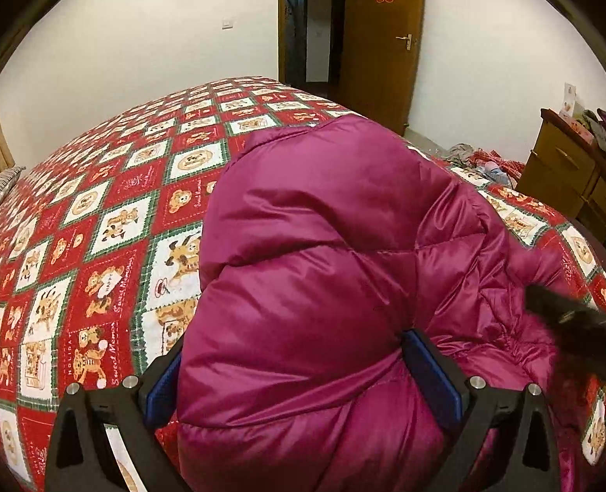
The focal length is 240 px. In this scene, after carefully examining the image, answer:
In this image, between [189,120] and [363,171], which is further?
[189,120]

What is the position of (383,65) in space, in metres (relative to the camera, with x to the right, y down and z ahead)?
(0.714, -1.633, 1.607)

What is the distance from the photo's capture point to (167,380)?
66 mm

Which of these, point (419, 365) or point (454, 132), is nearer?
point (419, 365)

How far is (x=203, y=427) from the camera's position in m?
0.058

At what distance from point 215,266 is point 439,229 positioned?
10.2 cm

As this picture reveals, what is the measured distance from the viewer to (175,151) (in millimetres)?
318

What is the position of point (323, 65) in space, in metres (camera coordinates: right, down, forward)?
(0.335, -3.011, 3.152)

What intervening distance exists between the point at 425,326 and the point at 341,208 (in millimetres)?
69

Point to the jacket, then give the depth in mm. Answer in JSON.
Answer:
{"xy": [319, 265], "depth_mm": 81}

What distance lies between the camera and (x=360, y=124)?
105 millimetres

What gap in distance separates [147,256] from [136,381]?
14.8 cm

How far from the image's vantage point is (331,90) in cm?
318.5

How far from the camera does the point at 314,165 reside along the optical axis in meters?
0.094

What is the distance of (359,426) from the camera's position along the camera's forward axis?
2.59 inches

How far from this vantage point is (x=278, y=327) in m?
0.073

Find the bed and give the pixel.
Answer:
(85,226)

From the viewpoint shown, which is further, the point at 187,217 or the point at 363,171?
the point at 187,217

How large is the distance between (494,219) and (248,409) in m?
0.151
